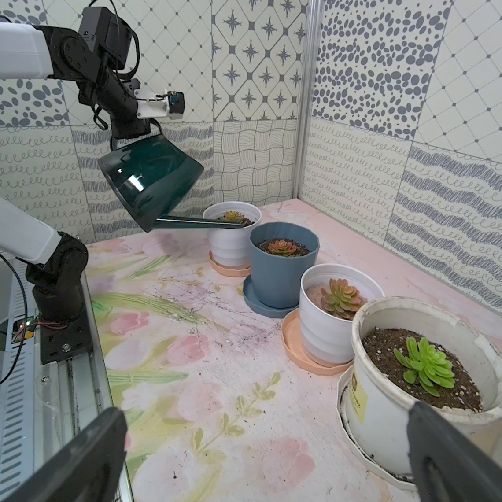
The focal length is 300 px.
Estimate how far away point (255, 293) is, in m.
0.60
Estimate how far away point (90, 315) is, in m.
0.55
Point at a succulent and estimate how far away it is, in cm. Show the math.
Position in the image: (429, 367)
Opposite edges: (405, 380), (444, 353)
Span in pixels = √((444 − 405)² + (380 − 353)²) = 47 px
True span ≈ 5.4 cm
Depth = focal length × true span / span in pixels = 300 × 5.4 / 47 = 34.5 cm
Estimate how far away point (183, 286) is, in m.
0.64
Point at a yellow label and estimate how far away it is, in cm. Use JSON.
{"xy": [359, 394], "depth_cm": 36.1}
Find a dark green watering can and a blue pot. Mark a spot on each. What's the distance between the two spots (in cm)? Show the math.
Dark green watering can: at (150, 172), depth ≈ 55.6 cm
Blue pot: at (276, 271), depth ≈ 52.8 cm
Gap in the image plane ≈ 29.2 cm
Depth gap = 55.6 − 52.8 = 2.8 cm
Distance = √(gap in the image plane² + depth gap²) = √(29.2² + 2.8²) = 29.3 cm
